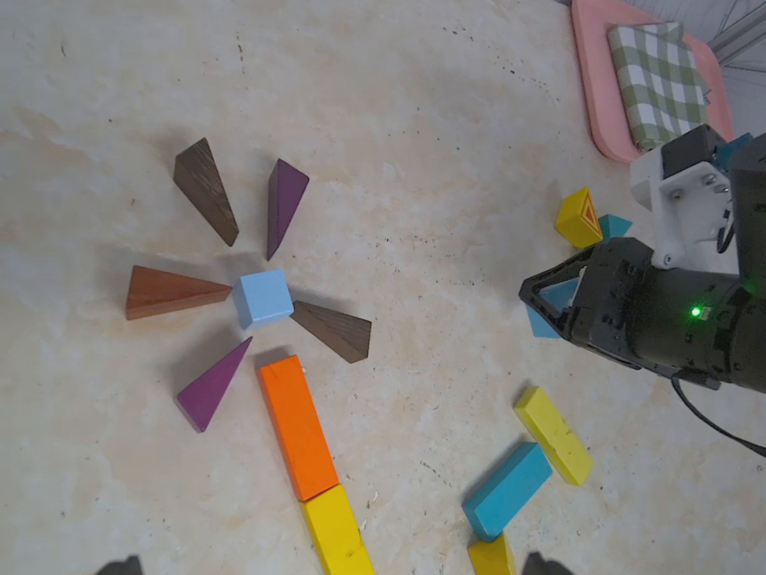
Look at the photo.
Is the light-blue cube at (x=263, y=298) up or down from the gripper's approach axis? It's down in the gripper's frame.
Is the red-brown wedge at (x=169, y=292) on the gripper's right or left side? From what I can see, left.
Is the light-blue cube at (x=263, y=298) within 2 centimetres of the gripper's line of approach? no
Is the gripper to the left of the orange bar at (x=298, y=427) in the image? no
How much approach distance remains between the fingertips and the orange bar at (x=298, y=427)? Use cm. Looks like 16.8 centimetres.
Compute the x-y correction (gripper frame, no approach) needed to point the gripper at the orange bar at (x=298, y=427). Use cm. You'd move 1.5 centimetres to the left and 9.6 centimetres down.
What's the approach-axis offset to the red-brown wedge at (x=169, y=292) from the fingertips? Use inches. Approx. 7.0 inches.
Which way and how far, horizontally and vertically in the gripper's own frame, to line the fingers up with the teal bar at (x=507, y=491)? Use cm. The sideways and vertical offset from the gripper's axis to the teal bar at (x=507, y=491) is 15.0 centimetres to the right and 17.6 centimetres down.
